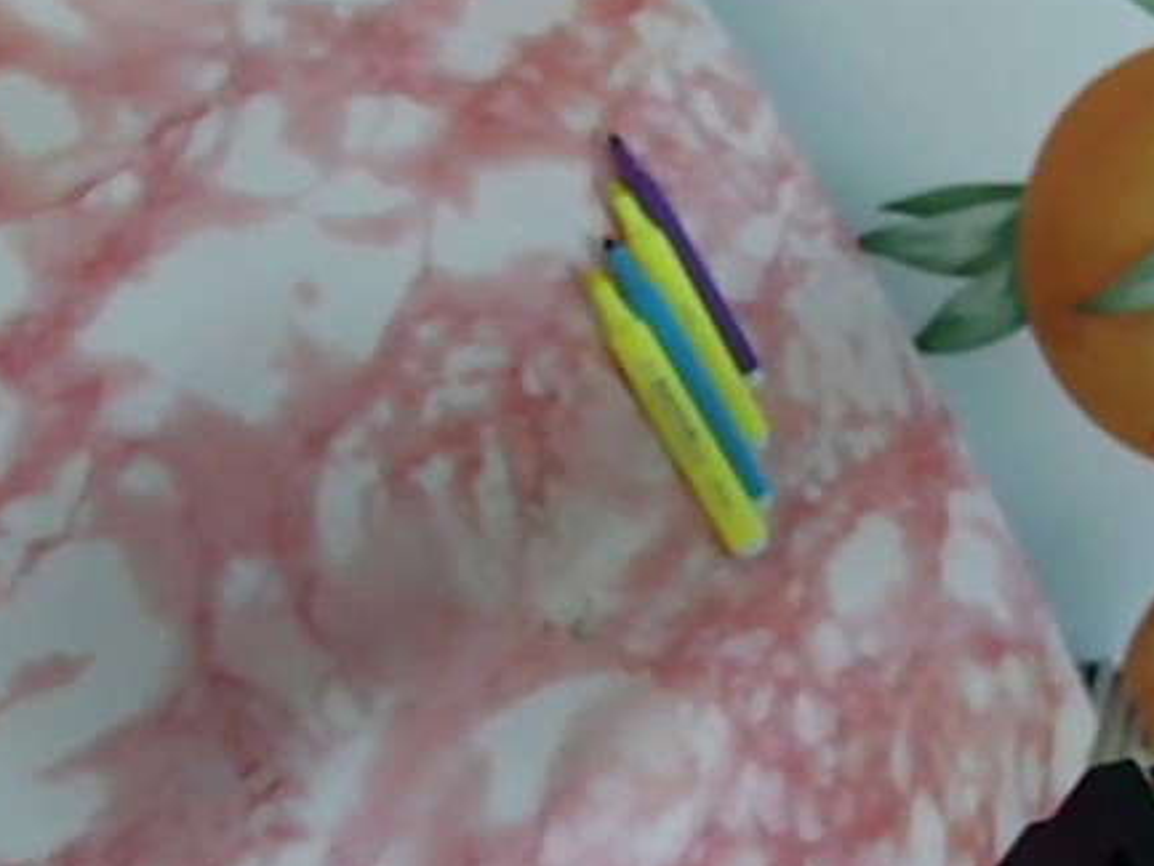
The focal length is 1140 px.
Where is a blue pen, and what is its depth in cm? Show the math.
Location: (643, 297)
Edges: (607, 240), (768, 494)
Size in pixels = √((768 − 607)² + (494 − 240)²) = 301 px
Actual size ≈ 11.7 cm
Depth = focal length × actual size ÷ size in pixels = 1140 × 11.7 ÷ 301 = 44.3 cm
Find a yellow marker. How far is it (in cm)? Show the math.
Location: (656, 393)
Edges: (590, 276), (755, 553)
Size in pixels = √((755 − 590)² + (553 − 276)²) = 322 px
Actual size ≈ 12.2 cm
Depth = focal length × actual size ÷ size in pixels = 1140 × 12.2 ÷ 322 = 43.2 cm
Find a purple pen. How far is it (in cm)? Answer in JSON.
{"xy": [627, 166], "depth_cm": 47.1}
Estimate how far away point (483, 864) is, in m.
0.295
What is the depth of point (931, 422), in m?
0.608
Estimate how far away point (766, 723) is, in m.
0.404
